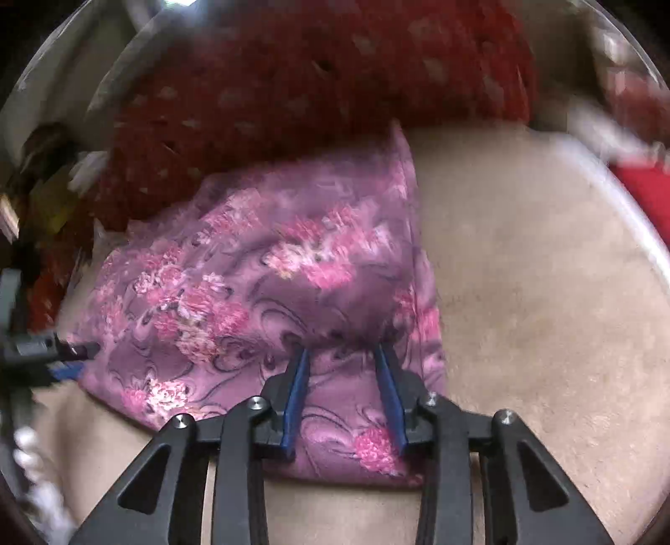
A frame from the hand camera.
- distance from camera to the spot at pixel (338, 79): 0.25 metres
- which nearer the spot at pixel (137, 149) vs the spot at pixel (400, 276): the spot at pixel (400, 276)
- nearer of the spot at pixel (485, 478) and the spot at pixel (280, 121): the spot at pixel (485, 478)
